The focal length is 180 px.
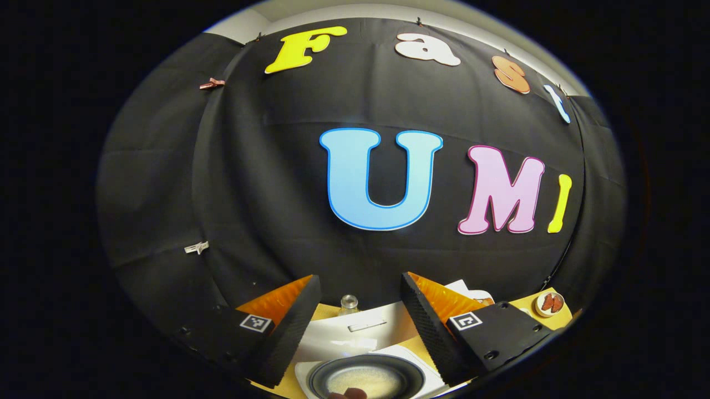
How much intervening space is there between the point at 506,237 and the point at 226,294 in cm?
111.0

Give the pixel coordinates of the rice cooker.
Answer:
[366, 374]

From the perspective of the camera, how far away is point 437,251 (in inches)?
18.18

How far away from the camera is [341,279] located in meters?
0.52

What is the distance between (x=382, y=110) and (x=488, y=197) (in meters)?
0.41

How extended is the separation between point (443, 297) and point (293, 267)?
1.757ft

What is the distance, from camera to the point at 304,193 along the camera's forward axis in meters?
0.48

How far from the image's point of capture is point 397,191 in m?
0.45

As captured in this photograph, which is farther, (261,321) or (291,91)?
(291,91)

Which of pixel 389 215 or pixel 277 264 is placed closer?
pixel 389 215

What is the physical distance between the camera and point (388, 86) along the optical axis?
0.39 m

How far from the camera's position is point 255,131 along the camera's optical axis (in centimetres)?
44.6

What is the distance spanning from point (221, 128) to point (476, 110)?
2.754ft

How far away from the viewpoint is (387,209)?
45.9cm

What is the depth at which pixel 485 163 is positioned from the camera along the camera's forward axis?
0.40 meters

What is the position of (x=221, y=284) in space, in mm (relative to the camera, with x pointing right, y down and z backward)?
(-570, 387, -507)

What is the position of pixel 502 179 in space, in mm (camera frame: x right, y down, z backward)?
(432, -81, -394)

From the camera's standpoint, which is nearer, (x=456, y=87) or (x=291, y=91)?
(x=456, y=87)
